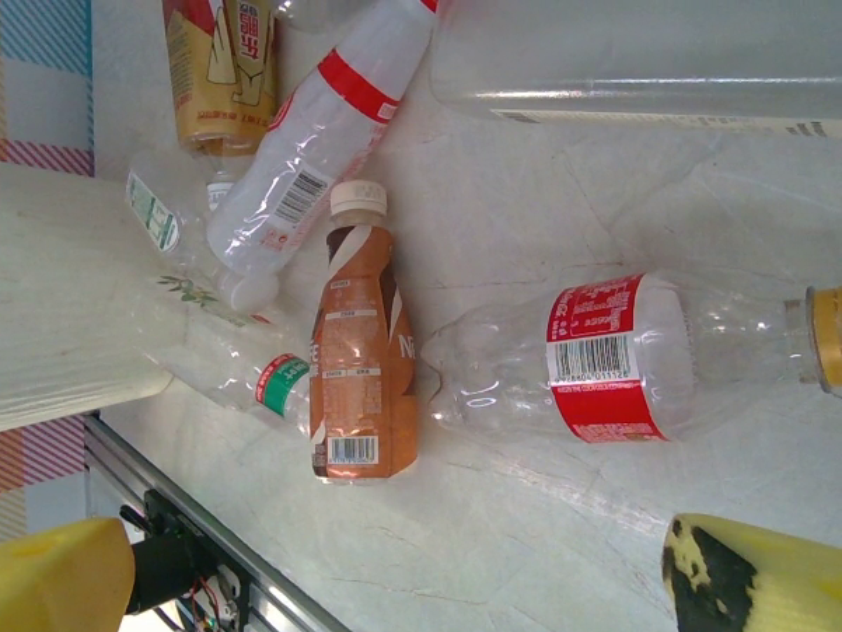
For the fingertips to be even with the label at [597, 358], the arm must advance 9.5 cm.
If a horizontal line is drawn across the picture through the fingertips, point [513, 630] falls below it.
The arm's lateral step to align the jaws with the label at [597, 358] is 6.8 cm right.
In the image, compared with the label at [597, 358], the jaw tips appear lower.
